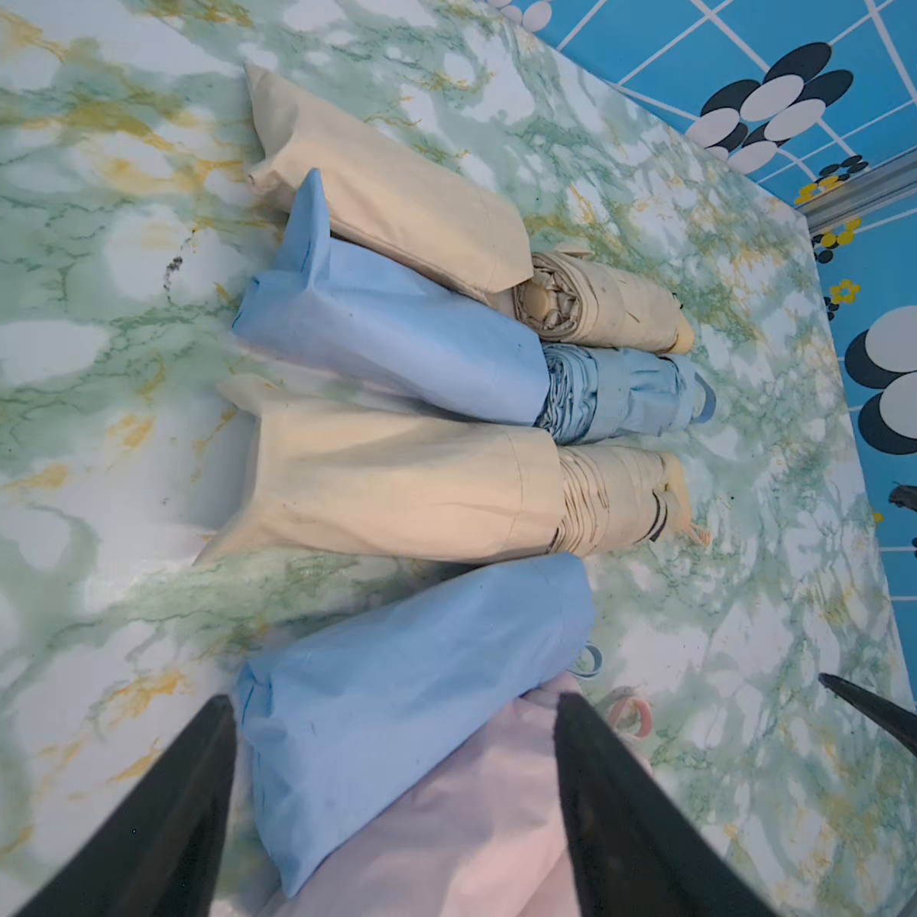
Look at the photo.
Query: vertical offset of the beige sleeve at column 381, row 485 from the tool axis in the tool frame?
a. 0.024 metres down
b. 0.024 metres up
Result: a.
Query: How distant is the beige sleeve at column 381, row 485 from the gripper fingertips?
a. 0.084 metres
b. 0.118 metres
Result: b.
